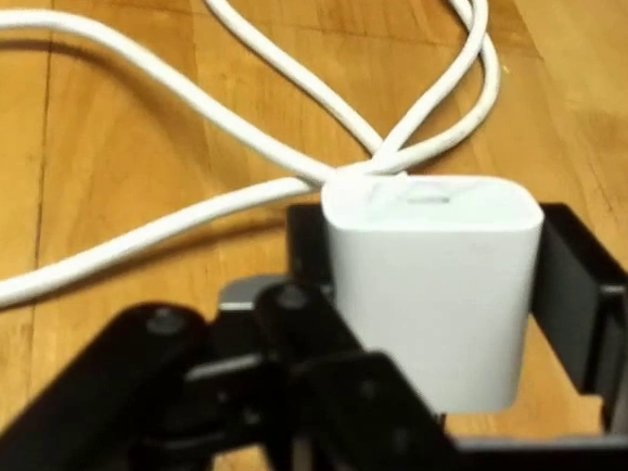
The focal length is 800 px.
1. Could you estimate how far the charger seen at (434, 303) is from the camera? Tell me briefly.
Depth: 15.3 cm.
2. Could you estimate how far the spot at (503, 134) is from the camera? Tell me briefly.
Depth: 45.7 cm.
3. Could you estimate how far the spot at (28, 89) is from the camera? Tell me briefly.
Depth: 37.0 cm.
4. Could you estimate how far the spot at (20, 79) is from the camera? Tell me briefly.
Depth: 37.2 cm.
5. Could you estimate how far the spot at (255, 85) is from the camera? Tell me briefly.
Depth: 41.7 cm.
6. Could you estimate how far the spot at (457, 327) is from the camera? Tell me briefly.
Depth: 15.6 cm.
